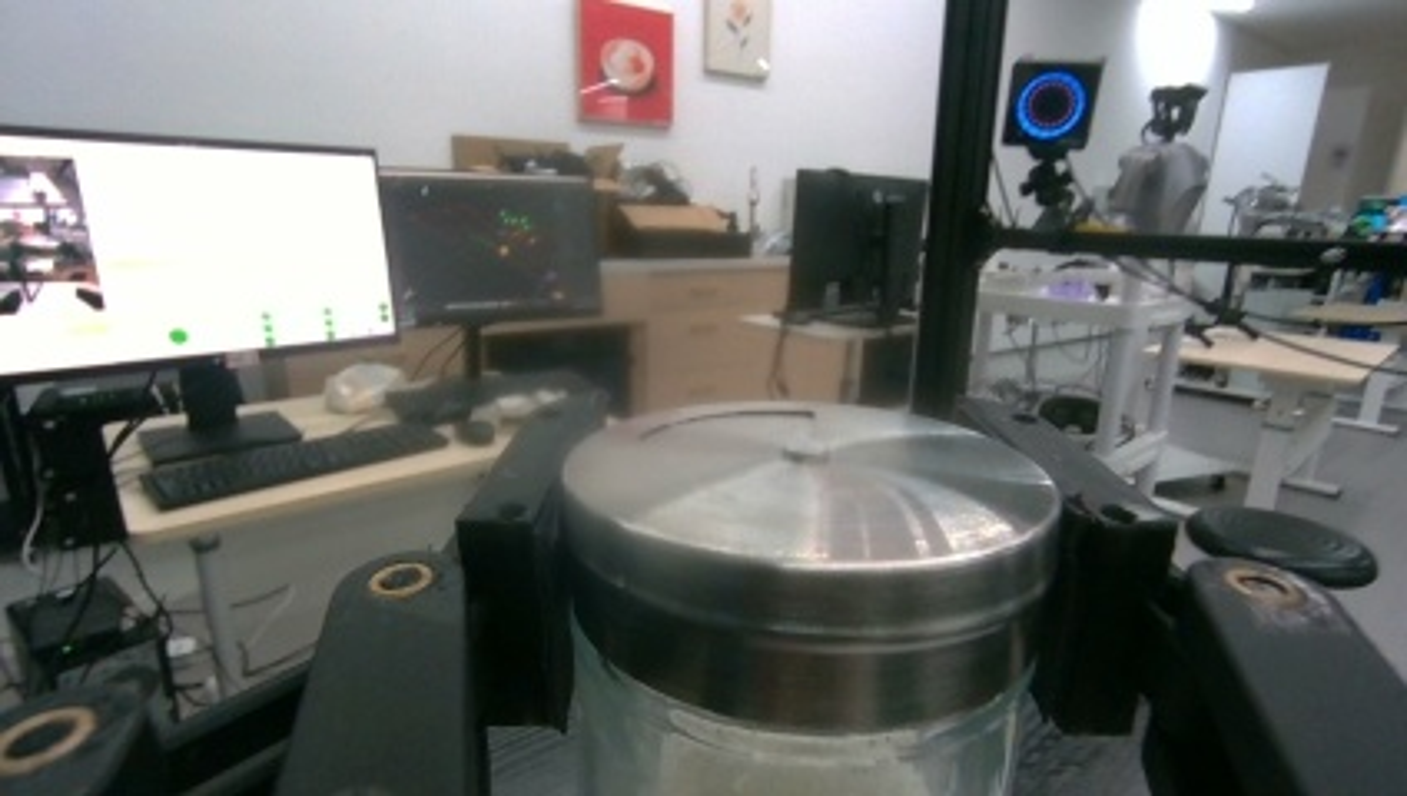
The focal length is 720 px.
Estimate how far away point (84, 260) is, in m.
1.06
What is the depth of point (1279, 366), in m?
2.25
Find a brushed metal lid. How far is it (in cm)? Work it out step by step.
Location: (814, 538)
Endpoints: (570, 552), (1048, 579)
Size in the image = √((1048 - 570)² + (579 - 552)²) = 479 px
Actual size ≈ 4.8 cm
Distance = focal length · actual size / size in the image = 720 · 4.8 / 479 = 7.2 cm
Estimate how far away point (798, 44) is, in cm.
351.1
